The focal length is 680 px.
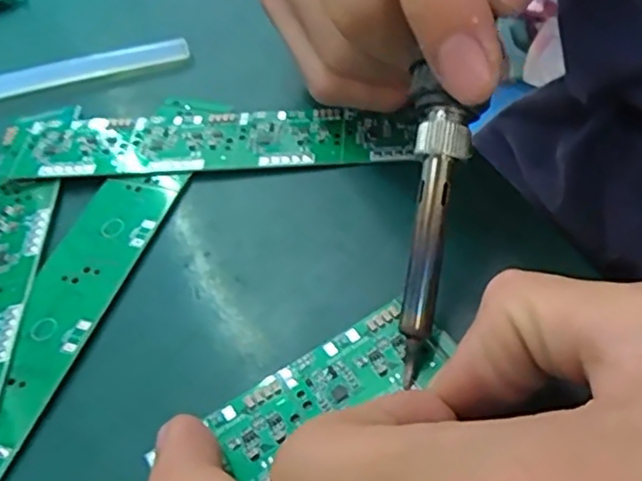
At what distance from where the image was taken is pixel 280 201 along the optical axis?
0.658 ft

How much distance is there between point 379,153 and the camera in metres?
0.204

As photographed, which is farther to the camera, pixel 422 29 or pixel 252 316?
pixel 252 316

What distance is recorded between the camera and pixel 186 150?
0.215m

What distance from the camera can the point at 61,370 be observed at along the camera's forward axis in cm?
17.5

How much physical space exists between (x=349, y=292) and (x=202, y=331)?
0.128ft

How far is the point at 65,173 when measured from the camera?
0.712ft

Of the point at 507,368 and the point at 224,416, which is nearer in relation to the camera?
the point at 507,368

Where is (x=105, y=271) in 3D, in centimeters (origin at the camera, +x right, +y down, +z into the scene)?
(-5.8, 0.8, 19.1)

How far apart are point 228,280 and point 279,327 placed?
22mm

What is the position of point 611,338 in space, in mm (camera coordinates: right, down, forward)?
(50, 17, 112)

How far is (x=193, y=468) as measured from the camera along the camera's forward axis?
0.429 feet

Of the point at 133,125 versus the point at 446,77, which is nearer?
the point at 446,77

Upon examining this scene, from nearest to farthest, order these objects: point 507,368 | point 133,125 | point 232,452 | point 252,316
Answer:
1. point 507,368
2. point 232,452
3. point 252,316
4. point 133,125

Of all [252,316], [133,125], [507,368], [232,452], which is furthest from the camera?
[133,125]

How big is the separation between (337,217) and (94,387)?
7.6 centimetres

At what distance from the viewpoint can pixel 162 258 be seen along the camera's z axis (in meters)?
0.195

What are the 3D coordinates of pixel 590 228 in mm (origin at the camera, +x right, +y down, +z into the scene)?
(128, -6, 312)

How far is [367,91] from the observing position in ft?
0.657

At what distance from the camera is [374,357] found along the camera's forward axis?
163 mm

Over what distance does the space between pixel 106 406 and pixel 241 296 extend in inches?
1.63
